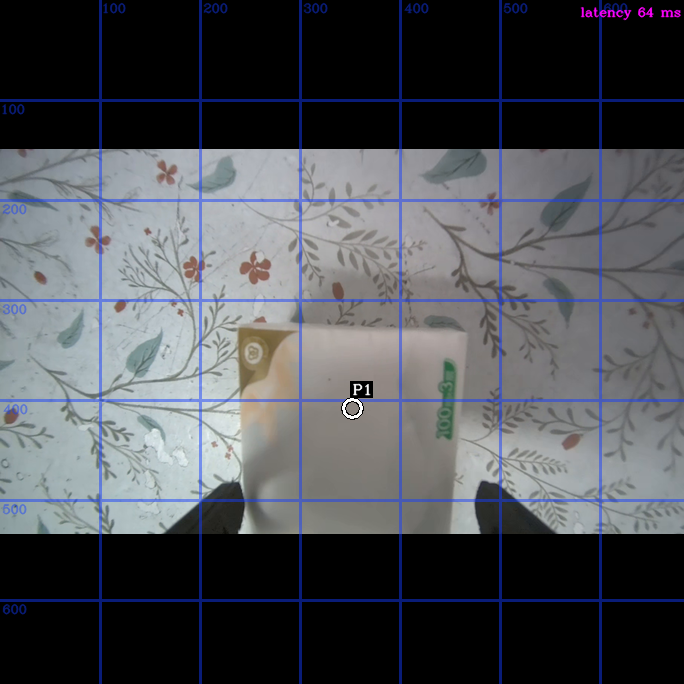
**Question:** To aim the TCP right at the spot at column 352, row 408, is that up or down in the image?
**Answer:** up

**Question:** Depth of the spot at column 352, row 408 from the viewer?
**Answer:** roughly 0.09 m

